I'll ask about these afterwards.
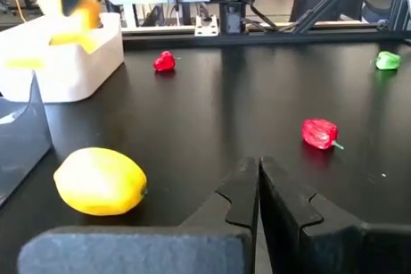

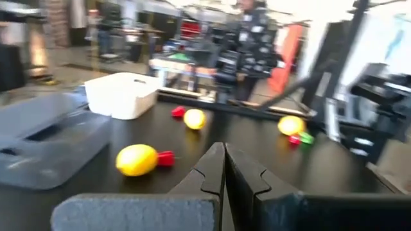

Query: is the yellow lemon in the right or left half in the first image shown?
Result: left
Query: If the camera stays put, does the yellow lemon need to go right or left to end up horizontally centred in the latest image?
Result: right
